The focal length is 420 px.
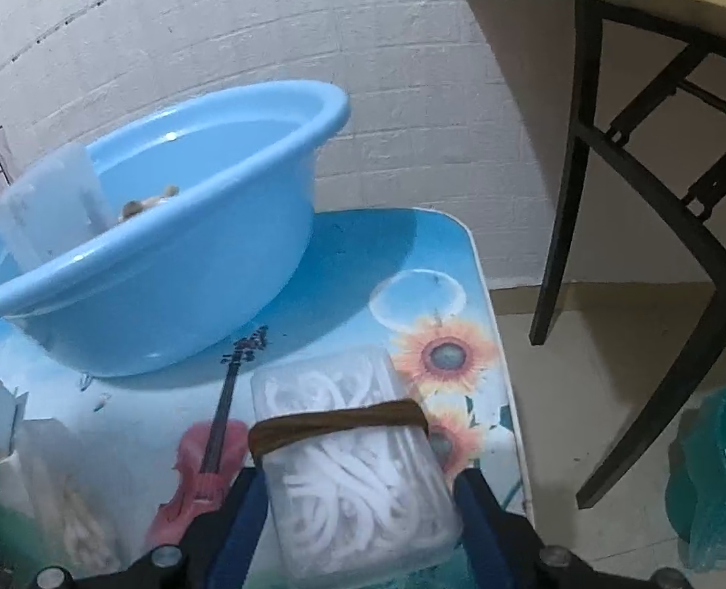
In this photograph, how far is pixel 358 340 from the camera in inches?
7.70

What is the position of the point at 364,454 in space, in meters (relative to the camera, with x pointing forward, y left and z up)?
(0.109, 0.000, -0.044)

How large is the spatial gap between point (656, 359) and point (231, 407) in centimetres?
97.1

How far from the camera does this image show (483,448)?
14.3 cm

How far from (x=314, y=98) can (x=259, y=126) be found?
70 mm

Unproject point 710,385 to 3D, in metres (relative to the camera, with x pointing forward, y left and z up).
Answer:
(0.721, -0.839, -0.172)

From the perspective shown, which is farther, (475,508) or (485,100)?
(485,100)

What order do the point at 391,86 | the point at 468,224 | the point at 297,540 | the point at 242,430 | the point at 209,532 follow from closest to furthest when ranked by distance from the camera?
the point at 209,532
the point at 297,540
the point at 242,430
the point at 391,86
the point at 468,224

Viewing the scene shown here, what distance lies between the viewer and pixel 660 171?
65.0cm

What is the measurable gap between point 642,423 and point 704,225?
25.7cm

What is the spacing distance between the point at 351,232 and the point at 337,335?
94 millimetres

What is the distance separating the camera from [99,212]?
0.616ft

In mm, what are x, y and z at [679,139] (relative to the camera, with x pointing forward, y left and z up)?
(597, -605, 337)

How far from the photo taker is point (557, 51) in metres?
0.560

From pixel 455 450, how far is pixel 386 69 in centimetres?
63.3

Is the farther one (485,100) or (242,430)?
(485,100)

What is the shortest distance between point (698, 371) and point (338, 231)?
0.383 metres

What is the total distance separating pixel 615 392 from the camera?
755 mm

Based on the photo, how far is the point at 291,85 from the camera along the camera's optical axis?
0.836ft

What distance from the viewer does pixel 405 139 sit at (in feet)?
2.270

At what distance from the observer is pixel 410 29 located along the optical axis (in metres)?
0.561

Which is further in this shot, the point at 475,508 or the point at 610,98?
the point at 610,98

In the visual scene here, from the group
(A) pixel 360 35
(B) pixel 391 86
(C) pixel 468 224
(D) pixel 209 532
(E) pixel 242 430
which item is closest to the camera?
(D) pixel 209 532
